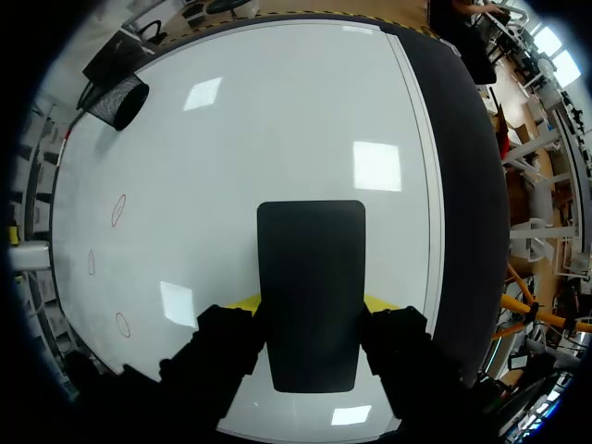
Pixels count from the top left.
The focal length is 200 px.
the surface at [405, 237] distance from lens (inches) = 5.6
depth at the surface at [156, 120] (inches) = 6.1
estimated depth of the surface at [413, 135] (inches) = 5.8
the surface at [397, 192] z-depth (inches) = 5.7
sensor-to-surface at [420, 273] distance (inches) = 5.5
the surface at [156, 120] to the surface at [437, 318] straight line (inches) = 14.6
